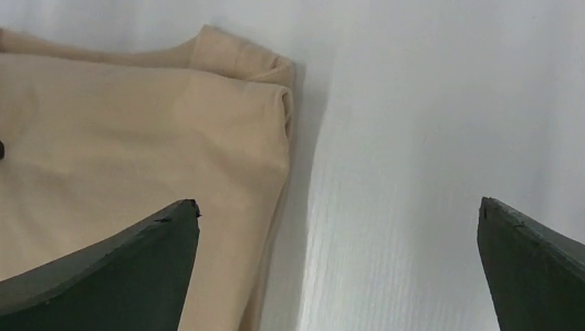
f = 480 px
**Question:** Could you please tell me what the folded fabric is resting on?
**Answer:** A white surface

**Question:** How much distance separates the camera from pixel [3, 18]? (Unit: cm) Number only.
**Answer:** 37.0

**Question:** Which of pixel [397, 31] and pixel [102, 123] is at the front, depth-wise?
**Answer:** pixel [397, 31]

**Question:** distance from camera to the beige shirt at [107, 142]? (Unit: cm) Number only.
**Answer:** 32.3

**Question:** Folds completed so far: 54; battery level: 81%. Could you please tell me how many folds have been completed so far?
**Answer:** 54 folds have been completed so far.

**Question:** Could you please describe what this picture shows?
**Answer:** A folded beige cloth lies on a pale surface, with two dark gripper fingers reaching in from the lower left and lower right.

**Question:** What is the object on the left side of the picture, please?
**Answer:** A folded beige cloth

